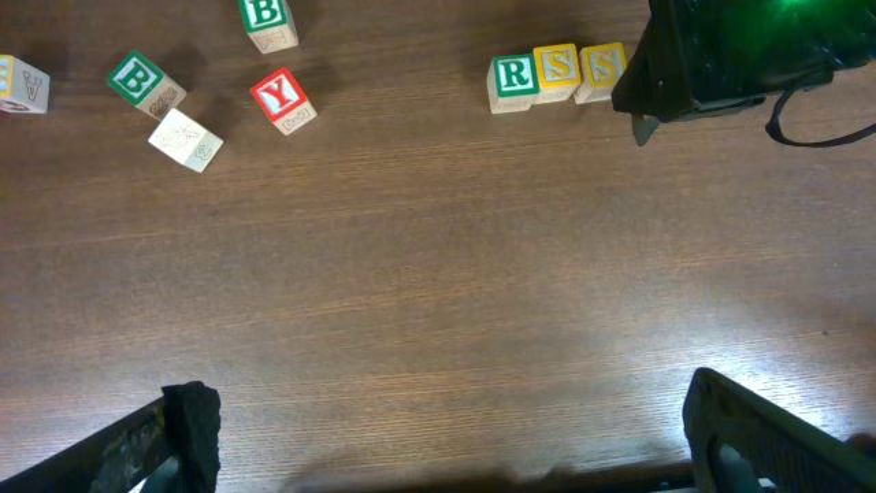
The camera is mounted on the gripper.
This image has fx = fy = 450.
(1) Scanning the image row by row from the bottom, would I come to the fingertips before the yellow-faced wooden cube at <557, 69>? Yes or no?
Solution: yes
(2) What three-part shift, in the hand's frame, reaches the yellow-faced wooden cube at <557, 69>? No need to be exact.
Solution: 3 inches right, 2 inches up, 10 inches forward
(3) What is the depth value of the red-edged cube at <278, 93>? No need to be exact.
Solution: 12 inches
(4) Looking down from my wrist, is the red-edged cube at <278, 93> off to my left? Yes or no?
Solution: yes
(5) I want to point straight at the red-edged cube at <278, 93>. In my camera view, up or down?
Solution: up
